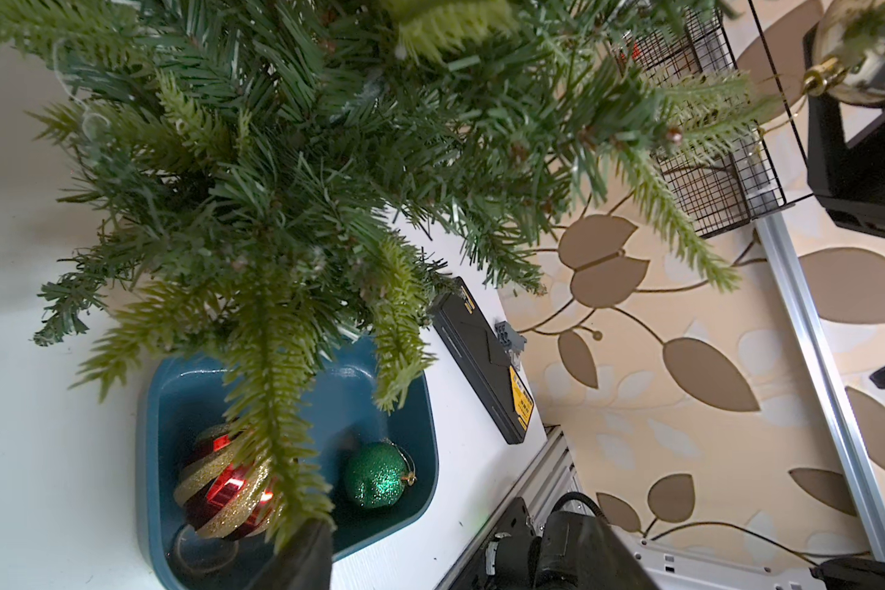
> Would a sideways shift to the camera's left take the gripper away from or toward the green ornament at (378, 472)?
Toward.
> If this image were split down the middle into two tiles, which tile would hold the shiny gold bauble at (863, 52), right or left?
Right.
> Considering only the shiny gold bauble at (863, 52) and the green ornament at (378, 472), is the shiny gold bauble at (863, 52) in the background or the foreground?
The foreground.
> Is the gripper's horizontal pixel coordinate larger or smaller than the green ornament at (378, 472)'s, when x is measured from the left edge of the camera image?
Larger.
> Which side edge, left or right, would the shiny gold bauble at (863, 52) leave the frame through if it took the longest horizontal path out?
Left.
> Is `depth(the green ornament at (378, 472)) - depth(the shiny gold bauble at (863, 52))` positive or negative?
Positive.
